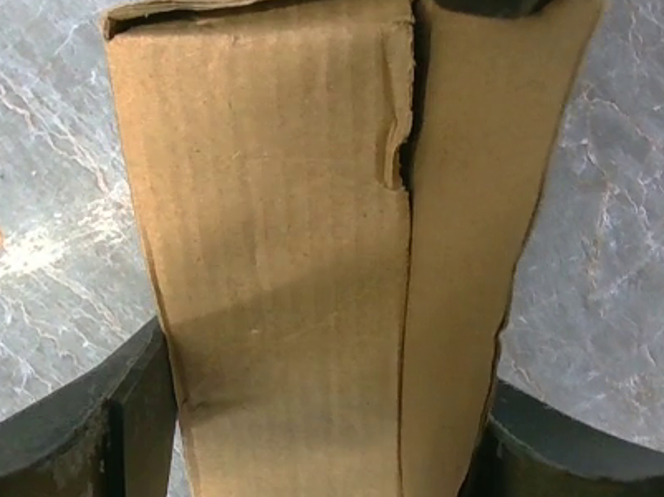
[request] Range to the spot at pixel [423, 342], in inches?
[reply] 4.4 inches
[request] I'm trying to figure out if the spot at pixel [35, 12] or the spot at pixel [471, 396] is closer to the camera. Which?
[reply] the spot at pixel [471, 396]
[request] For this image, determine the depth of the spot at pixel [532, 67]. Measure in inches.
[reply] 2.9 inches
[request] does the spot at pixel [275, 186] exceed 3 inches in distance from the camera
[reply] yes
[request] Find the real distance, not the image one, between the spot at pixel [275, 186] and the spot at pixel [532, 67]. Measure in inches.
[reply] 1.9 inches
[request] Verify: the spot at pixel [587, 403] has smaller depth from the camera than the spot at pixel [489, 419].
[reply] no
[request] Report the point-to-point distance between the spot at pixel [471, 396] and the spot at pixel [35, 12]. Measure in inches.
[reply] 7.2 inches
